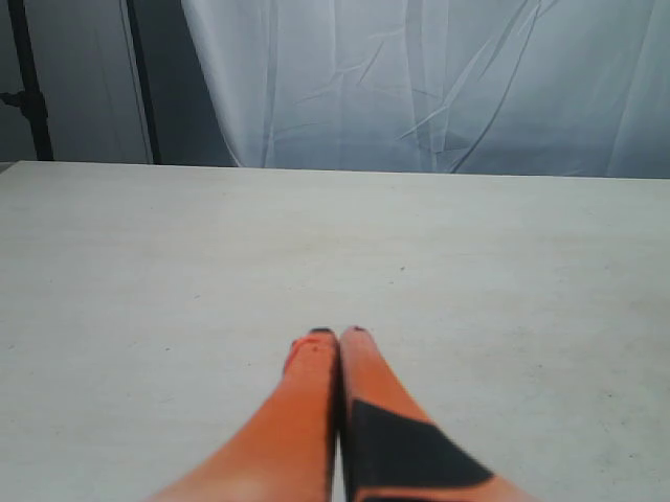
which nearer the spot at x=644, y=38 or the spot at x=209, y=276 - the spot at x=209, y=276
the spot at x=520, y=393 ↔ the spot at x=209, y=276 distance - 274 mm
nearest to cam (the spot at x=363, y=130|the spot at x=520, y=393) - the spot at x=520, y=393
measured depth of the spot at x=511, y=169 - 783 mm
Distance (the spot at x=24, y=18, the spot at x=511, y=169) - 703 mm
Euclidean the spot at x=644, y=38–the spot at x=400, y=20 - 317 mm
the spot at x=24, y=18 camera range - 675 mm
